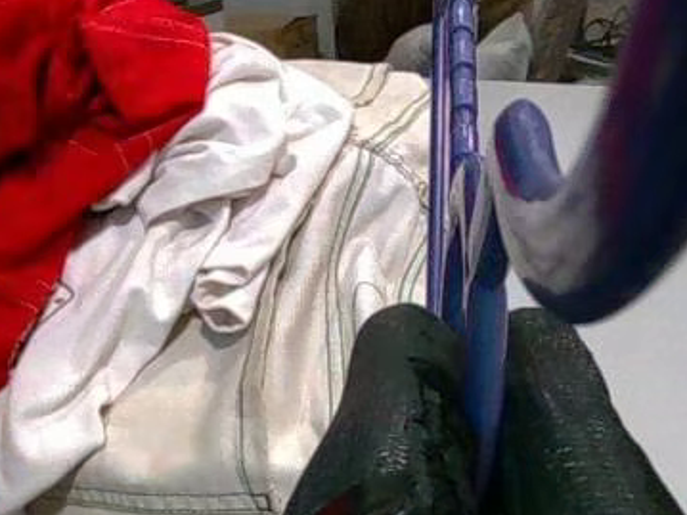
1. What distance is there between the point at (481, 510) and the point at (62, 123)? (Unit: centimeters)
36.1 centimetres
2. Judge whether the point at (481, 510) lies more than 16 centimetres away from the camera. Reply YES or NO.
NO
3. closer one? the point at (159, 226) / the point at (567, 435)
the point at (567, 435)
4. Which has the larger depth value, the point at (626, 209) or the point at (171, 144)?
the point at (171, 144)
